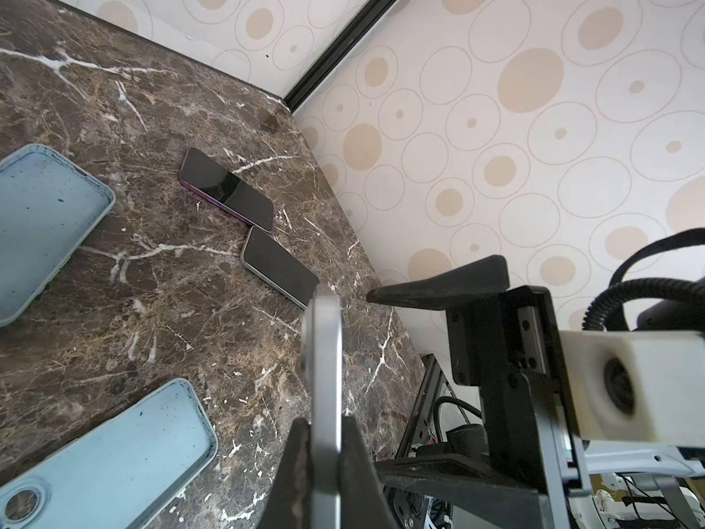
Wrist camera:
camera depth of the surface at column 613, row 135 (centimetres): 57.6
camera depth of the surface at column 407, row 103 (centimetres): 69.3
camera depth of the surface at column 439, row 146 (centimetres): 68.6
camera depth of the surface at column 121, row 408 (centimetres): 21.6
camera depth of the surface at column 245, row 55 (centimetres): 58.7
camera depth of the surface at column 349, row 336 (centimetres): 51.6
